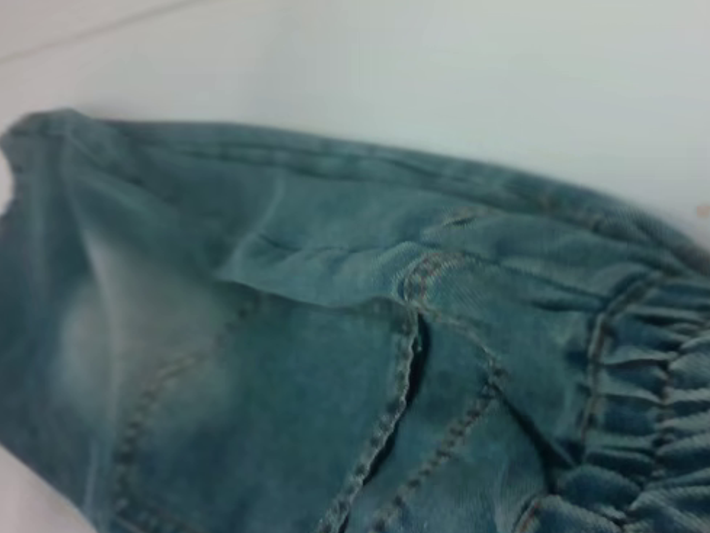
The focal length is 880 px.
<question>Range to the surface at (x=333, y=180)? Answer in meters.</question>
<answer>0.378 m.</answer>
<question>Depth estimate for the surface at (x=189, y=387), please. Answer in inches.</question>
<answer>14.3 in.</answer>
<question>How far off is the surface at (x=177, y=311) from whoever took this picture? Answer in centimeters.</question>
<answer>38.7 cm.</answer>
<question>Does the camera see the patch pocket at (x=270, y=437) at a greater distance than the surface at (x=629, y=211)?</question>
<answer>Yep.</answer>
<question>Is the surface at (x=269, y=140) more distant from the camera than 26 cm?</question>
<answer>Yep.</answer>
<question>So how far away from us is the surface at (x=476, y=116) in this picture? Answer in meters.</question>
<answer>0.350 m.</answer>
